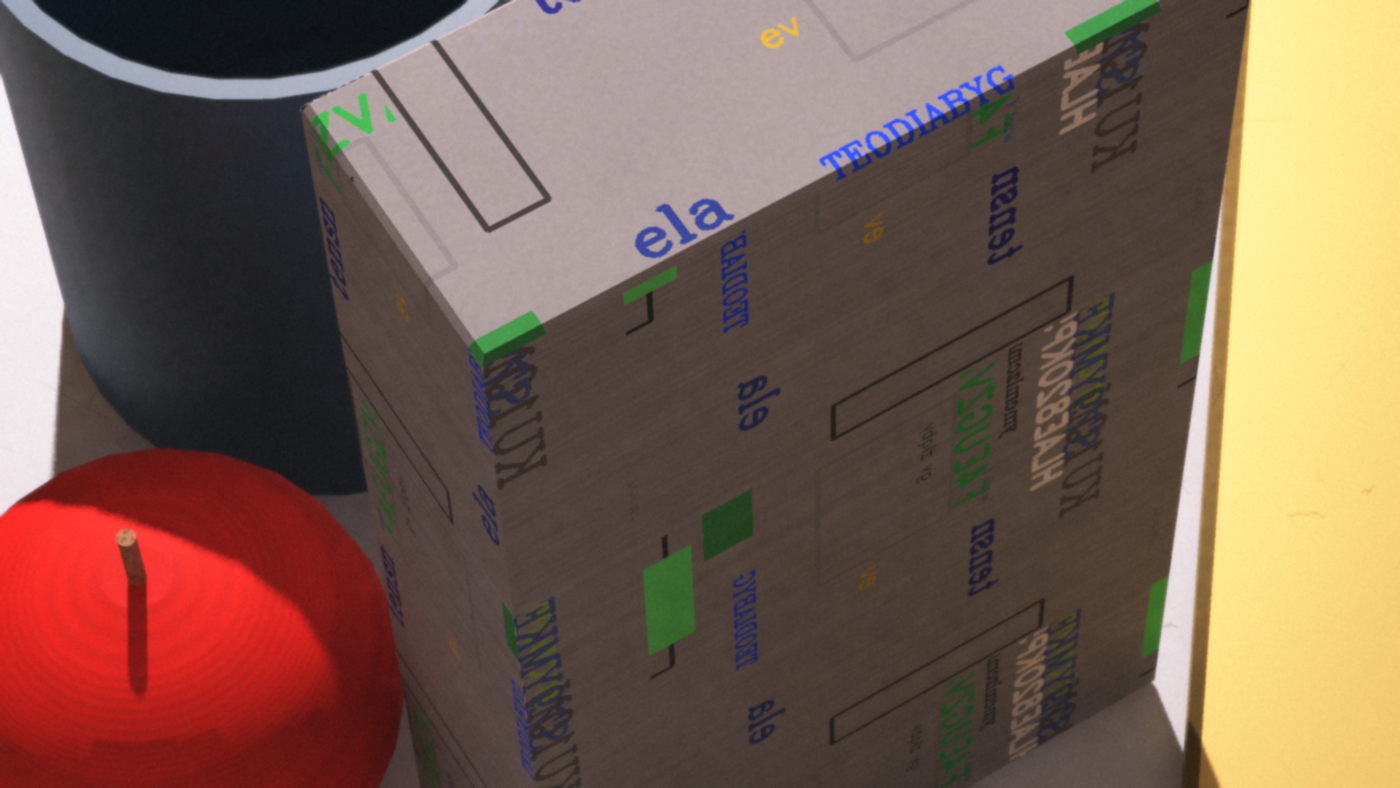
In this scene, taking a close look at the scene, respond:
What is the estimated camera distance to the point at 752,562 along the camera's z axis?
0.504m

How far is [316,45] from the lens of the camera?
0.658m

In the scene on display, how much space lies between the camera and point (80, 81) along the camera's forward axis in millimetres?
546

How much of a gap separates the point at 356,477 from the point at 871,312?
16.0cm

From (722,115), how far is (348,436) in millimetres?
168

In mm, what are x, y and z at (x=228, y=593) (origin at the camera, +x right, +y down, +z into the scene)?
(-60, 25, 548)

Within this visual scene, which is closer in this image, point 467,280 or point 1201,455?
point 467,280

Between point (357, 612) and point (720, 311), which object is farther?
point (357, 612)

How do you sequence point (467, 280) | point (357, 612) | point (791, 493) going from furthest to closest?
point (357, 612)
point (791, 493)
point (467, 280)

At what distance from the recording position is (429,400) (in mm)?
467

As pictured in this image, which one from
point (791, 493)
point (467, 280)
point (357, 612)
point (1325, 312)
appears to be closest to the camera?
point (467, 280)

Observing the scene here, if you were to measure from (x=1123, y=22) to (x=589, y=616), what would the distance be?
0.093 meters

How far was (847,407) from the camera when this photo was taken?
1.601 ft

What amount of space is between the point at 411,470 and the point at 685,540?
0.033m

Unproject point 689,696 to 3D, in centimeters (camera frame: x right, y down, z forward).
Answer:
(-0.1, 3.7, 52.2)

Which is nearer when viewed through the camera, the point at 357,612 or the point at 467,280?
the point at 467,280

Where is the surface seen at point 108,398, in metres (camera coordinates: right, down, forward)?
(-0.086, 0.001, 0.628)

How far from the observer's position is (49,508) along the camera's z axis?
1.833ft

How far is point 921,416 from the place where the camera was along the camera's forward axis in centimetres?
50.0

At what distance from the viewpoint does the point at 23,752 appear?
54.6 centimetres

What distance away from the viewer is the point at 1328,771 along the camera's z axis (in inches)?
22.86

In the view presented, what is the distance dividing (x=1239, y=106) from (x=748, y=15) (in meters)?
0.196

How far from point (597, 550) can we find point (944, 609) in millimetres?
77
